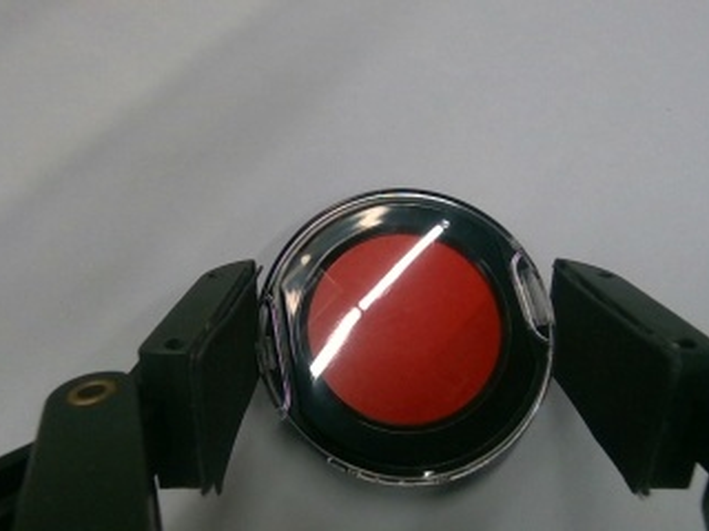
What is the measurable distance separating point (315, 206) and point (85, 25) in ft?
0.317

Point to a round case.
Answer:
(406, 335)

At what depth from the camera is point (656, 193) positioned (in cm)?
12.7

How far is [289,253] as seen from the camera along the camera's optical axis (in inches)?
3.53

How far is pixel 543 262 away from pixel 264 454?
0.261ft

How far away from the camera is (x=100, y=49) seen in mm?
142

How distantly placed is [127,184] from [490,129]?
0.326ft

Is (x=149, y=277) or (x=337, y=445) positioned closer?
(x=337, y=445)

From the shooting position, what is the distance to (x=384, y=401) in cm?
8.1

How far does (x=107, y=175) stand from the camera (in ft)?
0.412

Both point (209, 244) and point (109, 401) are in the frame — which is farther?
point (209, 244)

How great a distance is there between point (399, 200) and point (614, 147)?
0.077 m

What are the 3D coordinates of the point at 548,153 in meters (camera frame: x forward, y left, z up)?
(0.131, -0.053, 0.031)

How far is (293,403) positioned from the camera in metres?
0.081

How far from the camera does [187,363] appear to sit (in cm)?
6.3

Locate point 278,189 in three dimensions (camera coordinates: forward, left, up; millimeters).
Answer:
(125, 20, 20)

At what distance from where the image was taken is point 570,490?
0.328ft

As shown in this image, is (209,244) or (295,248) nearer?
(295,248)
